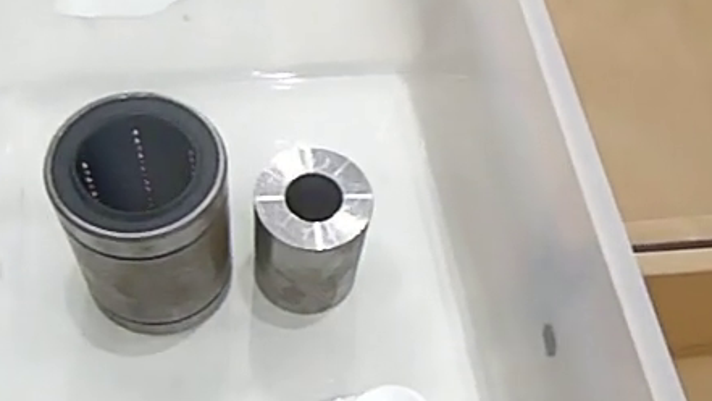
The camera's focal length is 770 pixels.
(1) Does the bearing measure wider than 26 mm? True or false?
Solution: true
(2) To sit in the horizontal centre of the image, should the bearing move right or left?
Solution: right
